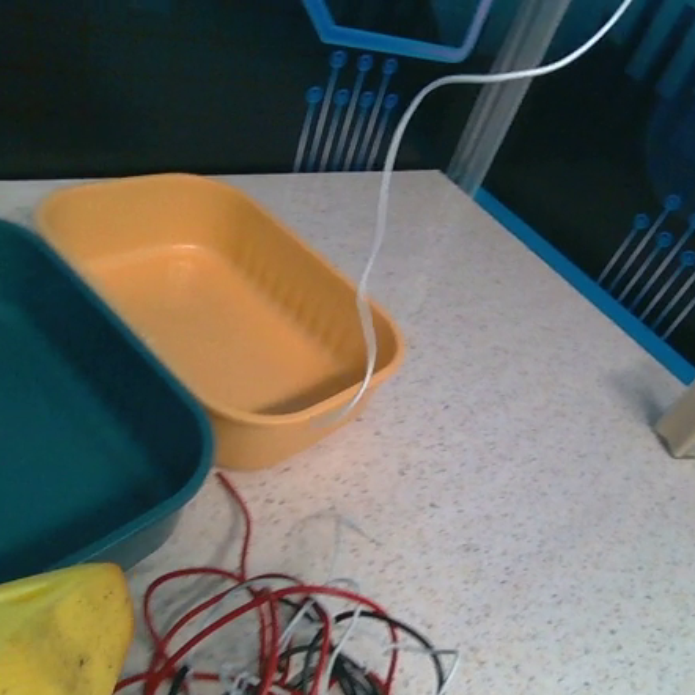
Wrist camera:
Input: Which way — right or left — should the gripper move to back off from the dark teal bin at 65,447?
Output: right
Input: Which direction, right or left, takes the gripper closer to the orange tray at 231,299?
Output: left
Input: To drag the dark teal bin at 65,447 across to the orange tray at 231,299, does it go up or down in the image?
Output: up
